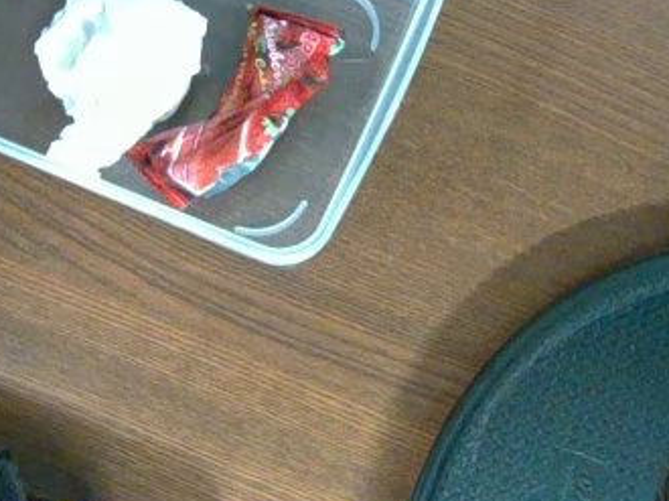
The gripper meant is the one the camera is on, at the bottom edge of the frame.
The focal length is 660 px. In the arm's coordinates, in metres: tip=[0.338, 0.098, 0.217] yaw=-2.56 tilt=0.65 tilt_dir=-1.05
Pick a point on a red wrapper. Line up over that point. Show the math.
Red wrapper: pixel (193, 159)
Going straight down, the gripper lands at: (322, 410)
Gap right in the picture ≈ -0.061 m
Gap up in the picture ≈ 0.112 m
Picture right, in the arm's axes = (cos(yaw), sin(yaw)) = (cos(-2.56), sin(-2.56)) = (-0.836, -0.549)
Picture up, in the arm's axes = (-sin(yaw), cos(yaw)) = (0.549, -0.836)
Move = gap right × picture right + gap up × picture up = -0.061 × (-0.836, -0.549) + 0.112 × (0.549, -0.836) = (0.112, -0.060) m
Target = tip + move = (0.338, 0.098) + (0.112, -0.060) = (0.450, 0.038) m
Distance to move = √(0.112² + (-0.060)²) = 0.127 m
Lined up before moving (within 0.02 m)? 0.127 ≥ 0.02, so no
